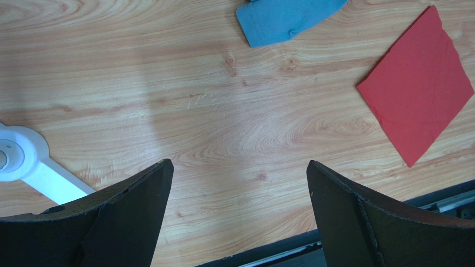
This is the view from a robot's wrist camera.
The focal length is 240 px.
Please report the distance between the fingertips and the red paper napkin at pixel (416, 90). Distance is 42.1 cm.
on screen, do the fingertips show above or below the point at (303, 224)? The fingertips appear above the point at (303, 224) in the picture.
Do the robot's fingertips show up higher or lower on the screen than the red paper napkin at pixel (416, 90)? The robot's fingertips are lower in the shot.
